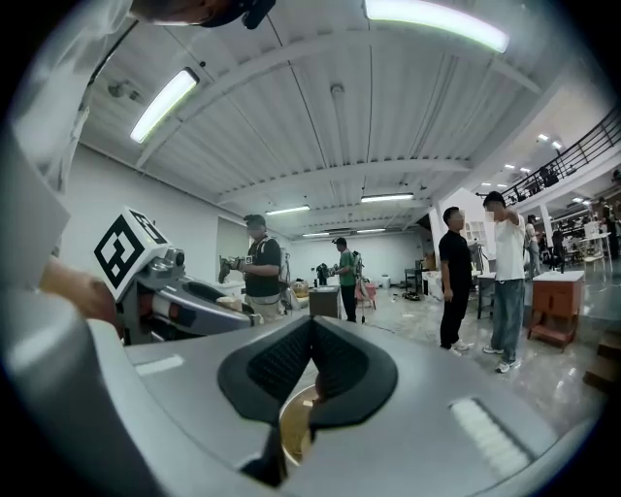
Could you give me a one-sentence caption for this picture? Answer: A fisheye view past a gripper's black jaws shows several people standing in a large, bright indoor workspace.
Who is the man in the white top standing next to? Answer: A man dressed in black
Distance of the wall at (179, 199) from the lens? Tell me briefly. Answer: Somewhere near 2.33 m.
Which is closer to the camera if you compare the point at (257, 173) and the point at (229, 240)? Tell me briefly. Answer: Should be the point at (257, 173).
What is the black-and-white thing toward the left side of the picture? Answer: It is a white cube with black square marker patterns on its faces.
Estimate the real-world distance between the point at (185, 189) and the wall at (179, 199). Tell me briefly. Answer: roughly 0.27 m
